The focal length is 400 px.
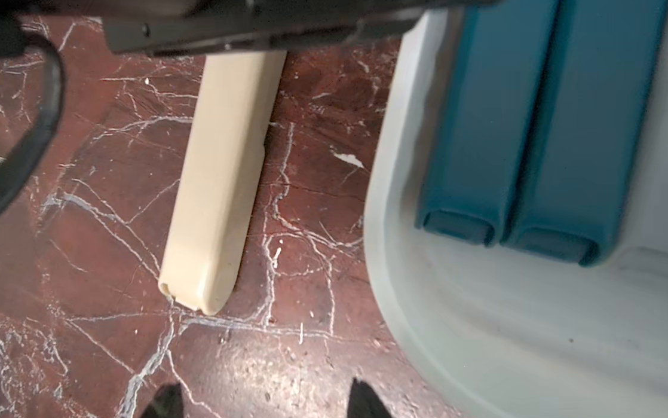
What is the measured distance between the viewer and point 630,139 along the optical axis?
0.458ft

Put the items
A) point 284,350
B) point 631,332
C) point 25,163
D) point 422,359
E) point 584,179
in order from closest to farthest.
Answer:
point 25,163, point 422,359, point 584,179, point 631,332, point 284,350

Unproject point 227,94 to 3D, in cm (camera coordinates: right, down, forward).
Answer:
(-4.5, -4.5, 16.2)

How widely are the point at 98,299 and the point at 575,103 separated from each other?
23.6cm

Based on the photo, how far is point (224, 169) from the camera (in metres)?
0.165

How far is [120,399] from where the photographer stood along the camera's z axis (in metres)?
0.214

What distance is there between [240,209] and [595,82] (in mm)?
135

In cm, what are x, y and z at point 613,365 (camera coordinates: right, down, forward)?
(9.9, 5.2, 17.2)

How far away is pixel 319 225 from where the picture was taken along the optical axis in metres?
0.193

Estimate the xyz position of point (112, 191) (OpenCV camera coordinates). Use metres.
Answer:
(-0.127, -0.009, 0.211)

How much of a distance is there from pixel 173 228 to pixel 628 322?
17.9cm

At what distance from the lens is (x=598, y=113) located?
140 millimetres

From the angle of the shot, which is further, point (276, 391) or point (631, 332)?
point (276, 391)

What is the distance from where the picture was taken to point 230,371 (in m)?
0.202

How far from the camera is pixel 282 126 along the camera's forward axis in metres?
0.194

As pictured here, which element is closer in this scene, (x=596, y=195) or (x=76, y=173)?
(x=596, y=195)

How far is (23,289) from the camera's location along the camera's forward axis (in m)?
0.223

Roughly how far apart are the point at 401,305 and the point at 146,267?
0.149 m

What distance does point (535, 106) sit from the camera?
145 millimetres

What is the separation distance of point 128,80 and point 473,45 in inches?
6.91

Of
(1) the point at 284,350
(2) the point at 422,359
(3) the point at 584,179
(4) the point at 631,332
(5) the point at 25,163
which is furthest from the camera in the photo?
(1) the point at 284,350

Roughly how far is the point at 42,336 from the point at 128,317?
0.065 m
